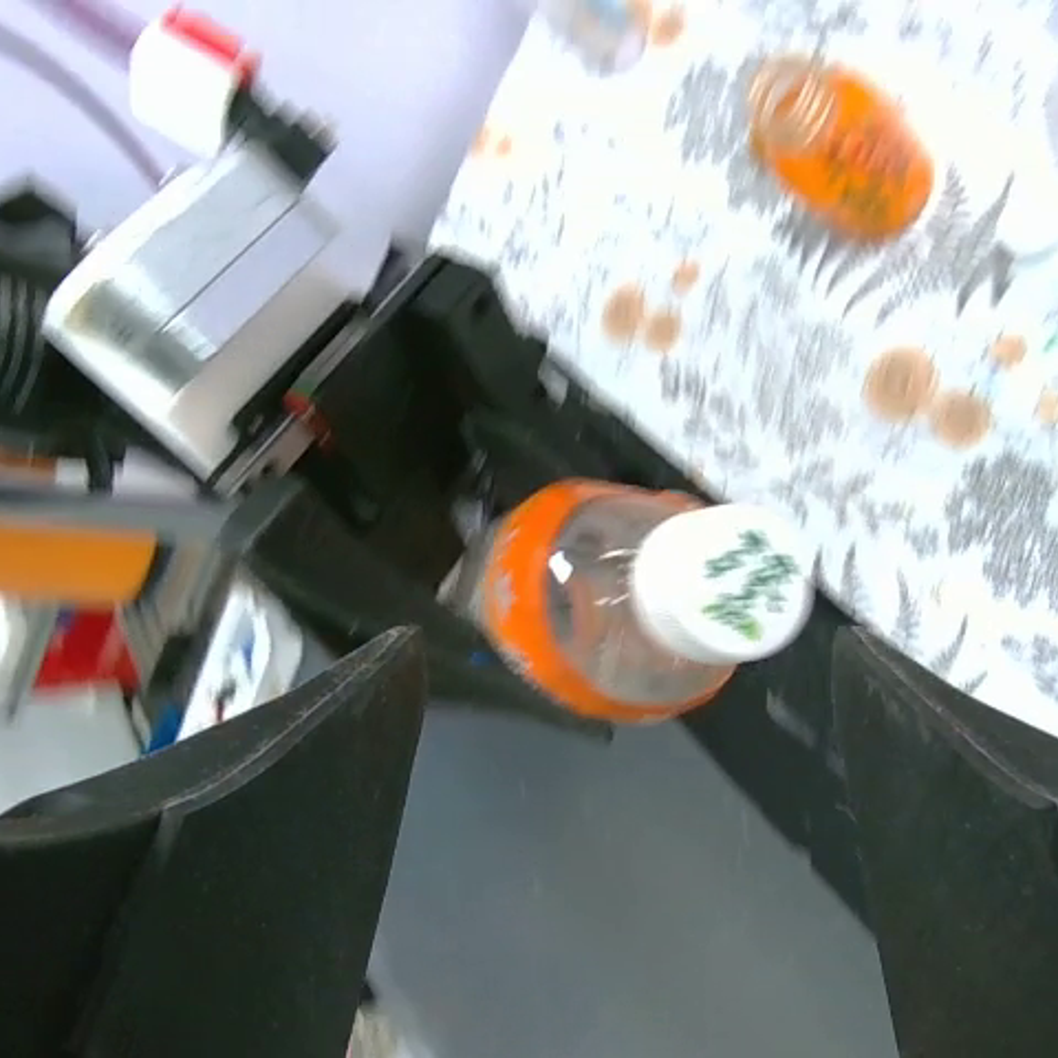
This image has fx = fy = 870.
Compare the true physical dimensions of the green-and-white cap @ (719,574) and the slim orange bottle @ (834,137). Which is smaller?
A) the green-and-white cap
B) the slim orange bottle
A
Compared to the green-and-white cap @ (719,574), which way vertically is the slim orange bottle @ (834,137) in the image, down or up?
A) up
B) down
A
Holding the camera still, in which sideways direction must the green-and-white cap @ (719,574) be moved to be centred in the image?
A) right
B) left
B
